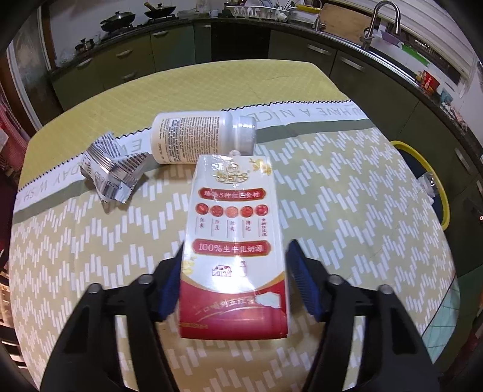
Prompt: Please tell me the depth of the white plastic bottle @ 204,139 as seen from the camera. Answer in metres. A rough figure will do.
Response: 0.14 metres.

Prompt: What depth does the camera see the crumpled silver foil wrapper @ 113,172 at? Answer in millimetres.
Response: 130 millimetres.

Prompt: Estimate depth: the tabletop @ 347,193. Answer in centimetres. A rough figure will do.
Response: 16 centimetres.

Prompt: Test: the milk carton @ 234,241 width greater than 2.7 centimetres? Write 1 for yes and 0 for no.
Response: 1

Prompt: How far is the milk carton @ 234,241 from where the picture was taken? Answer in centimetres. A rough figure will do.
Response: 10 centimetres.

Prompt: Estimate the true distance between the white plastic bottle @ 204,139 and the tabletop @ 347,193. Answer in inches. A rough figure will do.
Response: 6 inches.

